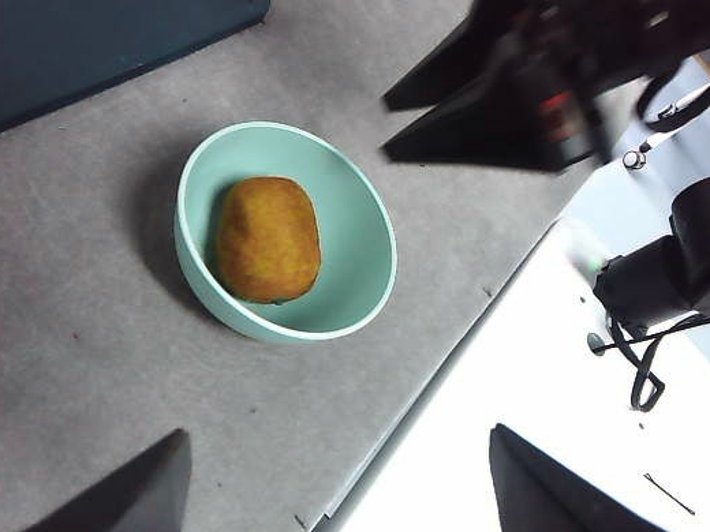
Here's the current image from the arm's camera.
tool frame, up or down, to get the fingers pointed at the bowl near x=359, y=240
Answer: Down
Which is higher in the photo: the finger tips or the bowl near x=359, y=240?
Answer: The bowl near x=359, y=240
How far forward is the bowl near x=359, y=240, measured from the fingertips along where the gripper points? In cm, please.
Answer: ~24.3 centimeters
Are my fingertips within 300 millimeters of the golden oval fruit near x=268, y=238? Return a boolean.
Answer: True
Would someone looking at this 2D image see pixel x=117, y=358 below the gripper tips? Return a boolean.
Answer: False
